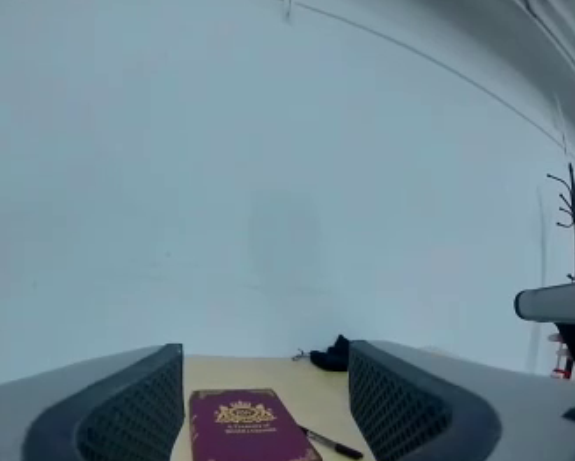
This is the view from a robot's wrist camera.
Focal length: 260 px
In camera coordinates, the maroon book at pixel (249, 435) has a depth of 12.7 inches.
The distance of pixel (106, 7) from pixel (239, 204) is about 35.9 inches.
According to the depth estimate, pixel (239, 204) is 30.7 inches from the camera.
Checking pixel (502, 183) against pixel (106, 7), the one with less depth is pixel (106, 7).
